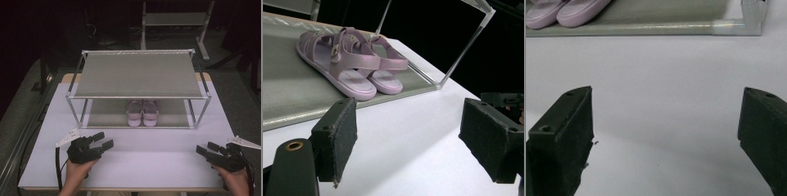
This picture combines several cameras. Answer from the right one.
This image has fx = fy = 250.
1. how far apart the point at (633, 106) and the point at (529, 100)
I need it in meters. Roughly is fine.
Straight line: 0.12 meters.
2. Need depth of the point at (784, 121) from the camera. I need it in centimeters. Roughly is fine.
I'd say 8 centimeters.
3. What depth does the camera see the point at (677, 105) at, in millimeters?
Maybe 170 millimeters.
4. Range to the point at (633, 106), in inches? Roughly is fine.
Roughly 7 inches.
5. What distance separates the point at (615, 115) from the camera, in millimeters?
I'd estimate 185 millimeters.
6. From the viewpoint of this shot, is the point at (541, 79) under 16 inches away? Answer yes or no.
Yes.
